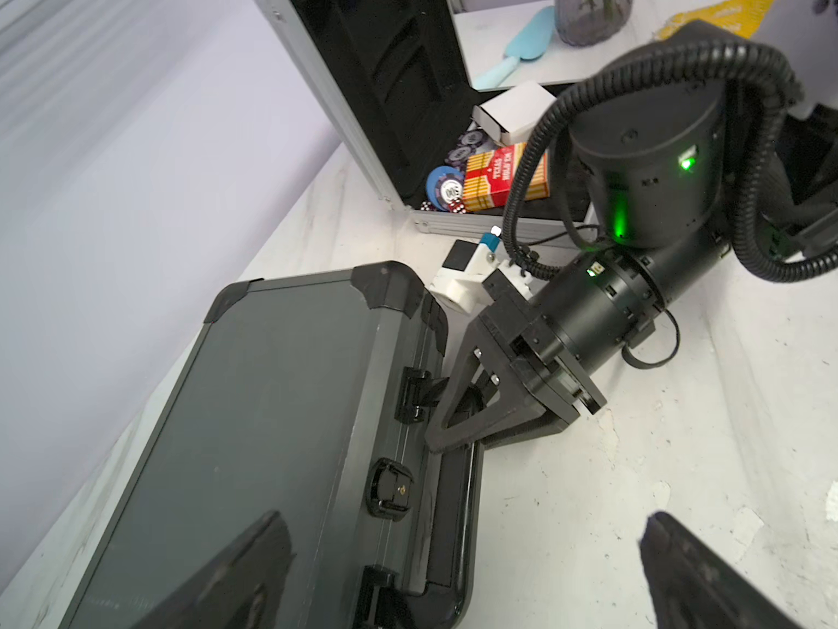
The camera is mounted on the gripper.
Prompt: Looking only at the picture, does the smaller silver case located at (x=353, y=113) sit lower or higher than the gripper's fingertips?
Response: higher

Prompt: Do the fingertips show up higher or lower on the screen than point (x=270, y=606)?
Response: higher

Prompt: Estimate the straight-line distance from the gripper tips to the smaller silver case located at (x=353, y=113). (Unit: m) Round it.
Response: approx 0.34 m

